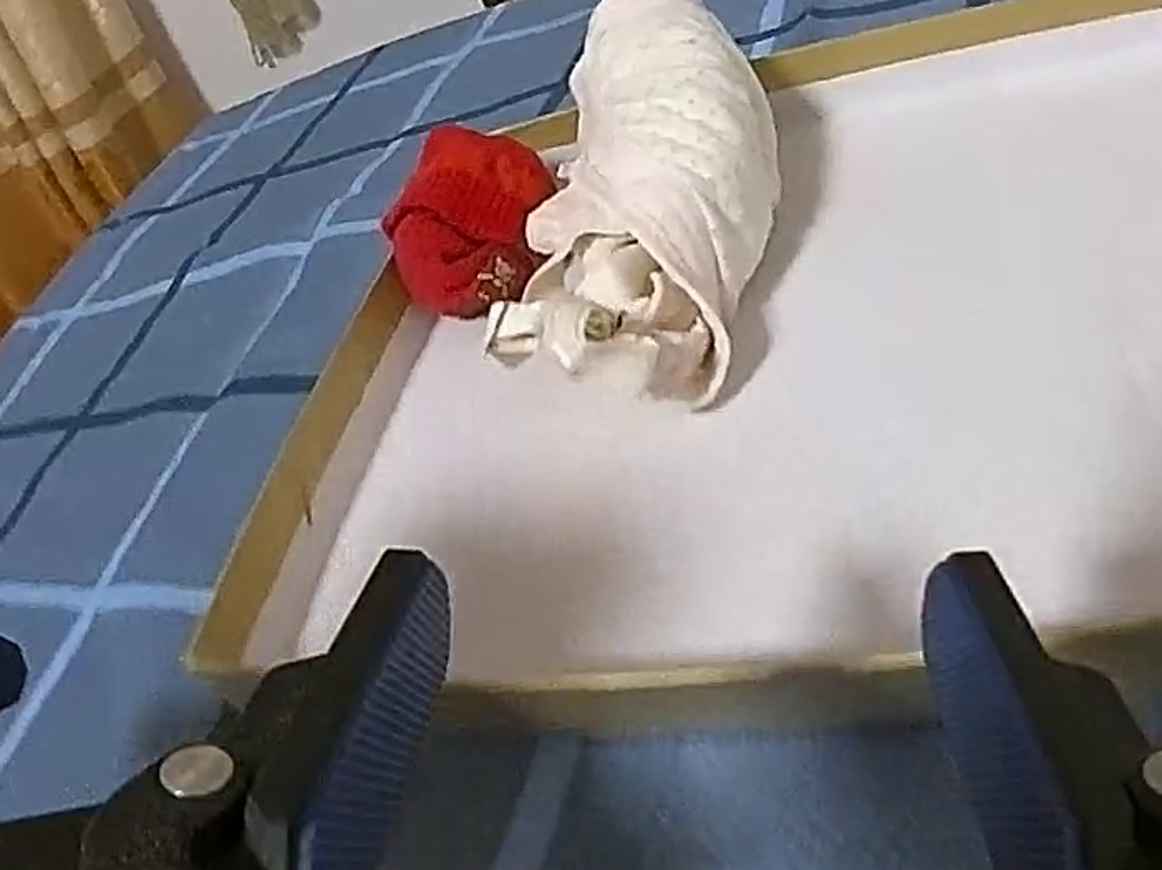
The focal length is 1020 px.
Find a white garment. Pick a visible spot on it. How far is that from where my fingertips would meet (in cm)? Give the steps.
Where the fingertips would meet: pixel (687, 587), depth ≈ 12.9 cm
White garment: pixel (653, 232), depth ≈ 27.8 cm
Ahead = object depth - fingertip depth = 27.8 - 12.9 = 14.9 cm
Right of the fingertips ≈ -0.8 cm
Down from the fingertips ≈ -5.7 cm
Total distance = √(ahead² + right² + down²) = √(14.9² + (-0.8)² + (-5.7)²) = 16.0 cm
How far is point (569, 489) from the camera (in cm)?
27.9
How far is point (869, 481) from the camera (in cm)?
24.2
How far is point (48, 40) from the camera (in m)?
1.103
